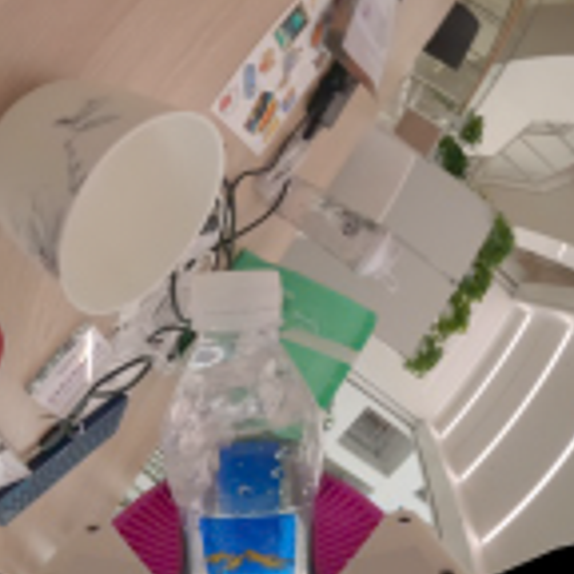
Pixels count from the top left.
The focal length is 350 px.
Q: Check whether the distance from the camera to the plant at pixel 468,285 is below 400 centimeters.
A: yes
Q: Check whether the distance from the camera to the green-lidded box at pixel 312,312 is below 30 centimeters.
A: no
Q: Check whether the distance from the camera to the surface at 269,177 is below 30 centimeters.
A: no
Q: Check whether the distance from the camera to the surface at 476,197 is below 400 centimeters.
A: yes
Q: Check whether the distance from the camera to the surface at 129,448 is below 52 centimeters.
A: no
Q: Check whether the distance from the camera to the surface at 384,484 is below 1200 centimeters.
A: yes
